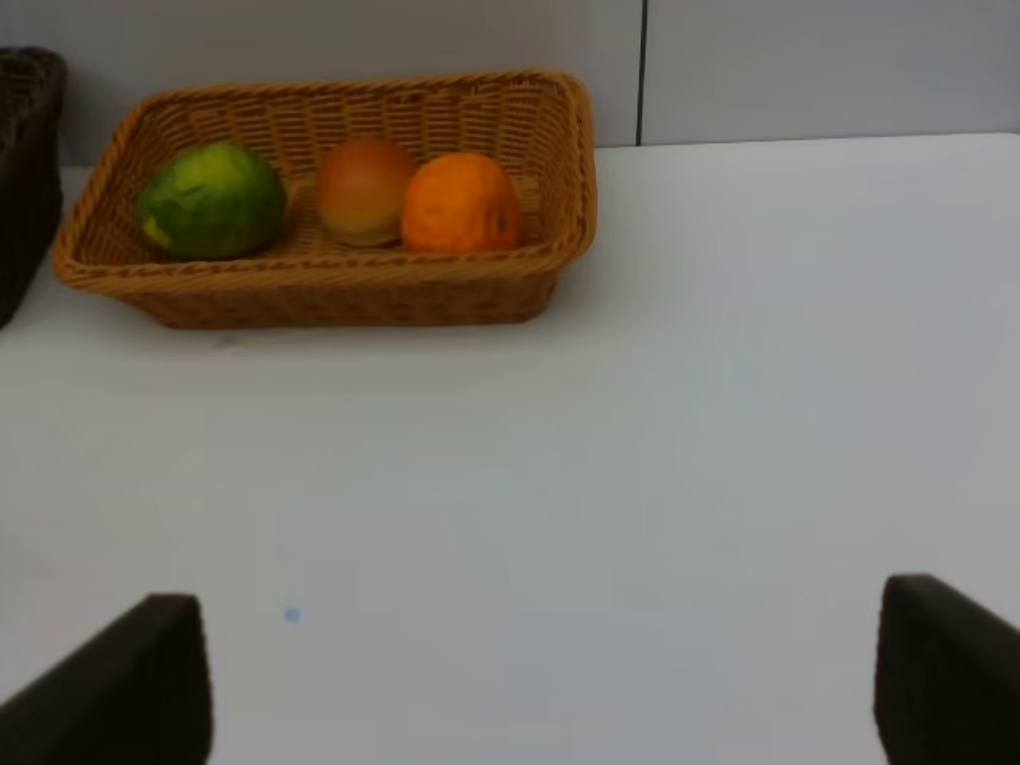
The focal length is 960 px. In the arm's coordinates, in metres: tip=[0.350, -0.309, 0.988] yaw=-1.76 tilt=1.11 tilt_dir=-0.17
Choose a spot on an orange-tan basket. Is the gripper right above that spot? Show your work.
Orange-tan basket: at (335, 295)
Going straight down, the gripper lands: below the picture
Gap right in the picture ~ -0.108 m
Gap up in the picture ~ 0.343 m
Picture right, in the arm's axes = (cos(yaw), sin(yaw)) = (cos(-1.76), sin(-1.76)) = (-0.188, -0.982)
Picture up, in the arm's axes = (-sin(yaw), cos(yaw)) = (0.982, -0.188)
Move = gap right * picture right + gap up * picture up = -0.108 * (-0.188, -0.982) + 0.343 * (0.982, -0.188) = (0.357, 0.042) m
Goal = tip + move = (0.350, -0.309) + (0.357, 0.042) = (0.707, -0.267) m
Distance to move = sqrt(0.357**2 + 0.042**2) = 0.359 m
Lined up (within 0.02 m)? 0.359 >= 0.02, so no
